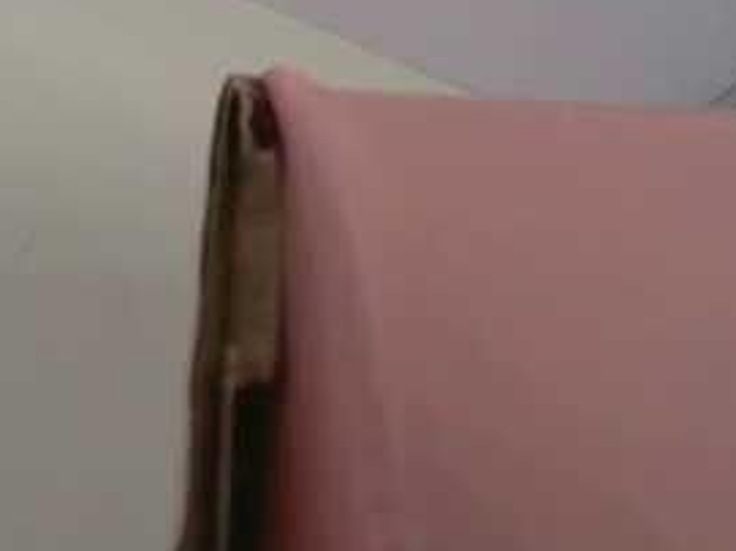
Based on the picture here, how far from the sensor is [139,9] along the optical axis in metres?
0.50

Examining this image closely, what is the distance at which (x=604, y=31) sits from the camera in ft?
2.30

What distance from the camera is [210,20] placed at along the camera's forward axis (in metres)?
0.55

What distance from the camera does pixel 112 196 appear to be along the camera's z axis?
401 millimetres

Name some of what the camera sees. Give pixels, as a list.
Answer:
- pink panel [672, 522]

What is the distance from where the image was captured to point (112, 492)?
12.36 inches

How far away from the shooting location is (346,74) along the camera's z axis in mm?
617

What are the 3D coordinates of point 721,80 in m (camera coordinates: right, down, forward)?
(0.241, -0.136, 0.784)

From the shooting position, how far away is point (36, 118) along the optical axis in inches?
15.69

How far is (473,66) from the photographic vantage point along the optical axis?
696 millimetres

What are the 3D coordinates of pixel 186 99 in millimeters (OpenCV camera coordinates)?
(-84, -81, 484)
